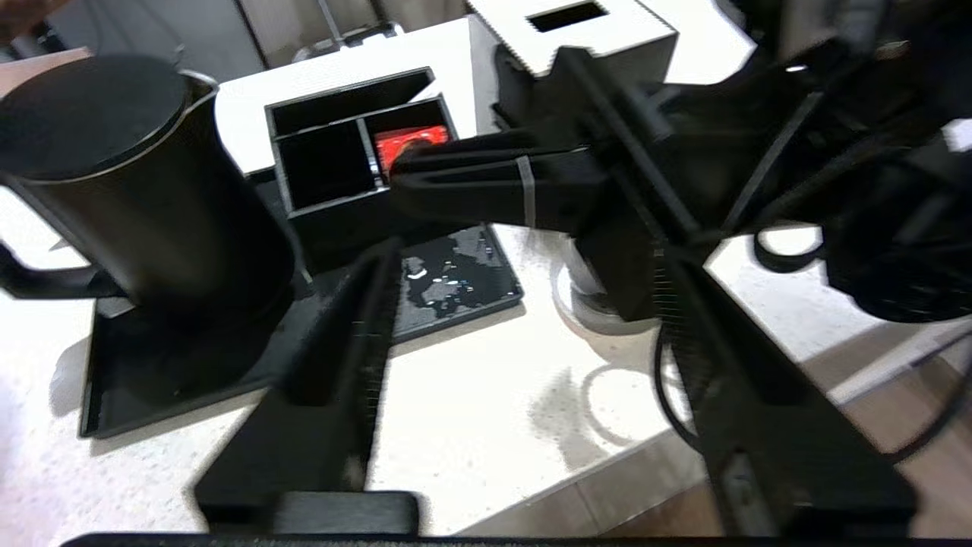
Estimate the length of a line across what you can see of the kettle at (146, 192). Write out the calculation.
Physical size ~ 19.9 cm
Edge pixels: (146, 57), (146, 314)
Size in the image = 314 - 57 = 257 px
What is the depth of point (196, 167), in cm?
32.3
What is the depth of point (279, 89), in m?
0.60
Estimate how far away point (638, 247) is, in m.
0.19
